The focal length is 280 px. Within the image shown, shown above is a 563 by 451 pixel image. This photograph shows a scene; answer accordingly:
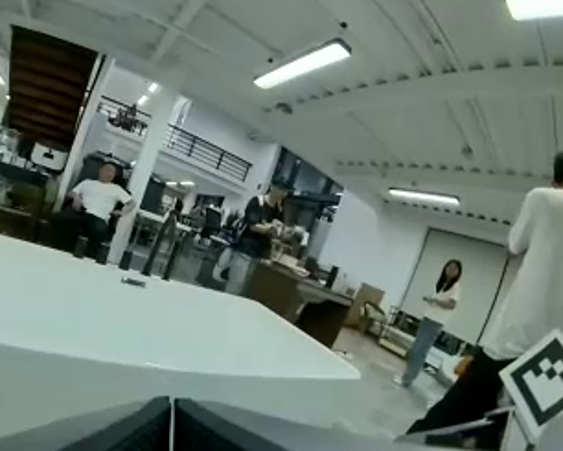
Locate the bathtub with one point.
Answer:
[59, 345]

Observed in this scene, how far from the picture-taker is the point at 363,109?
3722 mm

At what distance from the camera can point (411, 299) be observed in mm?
6325

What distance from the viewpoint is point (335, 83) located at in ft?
11.033

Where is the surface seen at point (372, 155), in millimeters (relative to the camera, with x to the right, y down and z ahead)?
(1568, -1176, 4987)

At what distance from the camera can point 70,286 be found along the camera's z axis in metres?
0.809

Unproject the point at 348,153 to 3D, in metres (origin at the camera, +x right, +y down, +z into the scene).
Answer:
(1.234, -1.281, 5.295)

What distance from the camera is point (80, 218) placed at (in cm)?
229.3

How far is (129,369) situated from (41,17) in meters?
4.269

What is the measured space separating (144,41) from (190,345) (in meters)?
3.834

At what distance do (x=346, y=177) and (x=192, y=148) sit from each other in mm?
3473

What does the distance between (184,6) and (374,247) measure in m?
5.967

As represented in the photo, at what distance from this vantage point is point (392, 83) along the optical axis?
9.756 feet

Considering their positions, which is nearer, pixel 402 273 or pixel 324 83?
pixel 324 83

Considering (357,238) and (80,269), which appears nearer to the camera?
(80,269)

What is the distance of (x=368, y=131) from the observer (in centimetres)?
423.4

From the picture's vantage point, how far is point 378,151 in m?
4.780

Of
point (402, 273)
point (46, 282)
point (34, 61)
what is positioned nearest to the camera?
point (46, 282)
